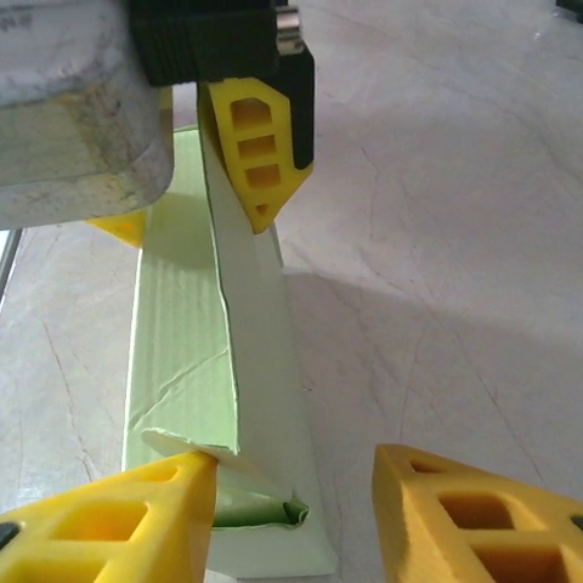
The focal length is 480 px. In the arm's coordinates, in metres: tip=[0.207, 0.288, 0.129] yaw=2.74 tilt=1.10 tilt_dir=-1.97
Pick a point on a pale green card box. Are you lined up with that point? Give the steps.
Pale green card box: at (213, 377)
Spot straight below the gripper: (293, 507)
Gap right in the image ≈ -0.021 m
Gap up in the image ≈ 0.031 m
Image right, in the arm's axes = (cos(yaw), sin(yaw)) = (cos(2.74), sin(2.74)) = (-0.920, 0.391)
Image up, in the arm's axes = (-sin(yaw), cos(yaw)) = (-0.391, -0.920)
Move = gap right * image right + gap up * image up = -0.021 * (-0.920, 0.391) + 0.031 * (-0.391, -0.920) = (0.007, -0.037) m
Goal = tip + move = (0.207, 0.288) + (0.007, -0.037) = (0.214, 0.251) m
Length of the move = sqrt(0.007^2 + (-0.037)^2) = 0.038 m
Lined up (within 0.02 m)? 0.038 >= 0.02, so no
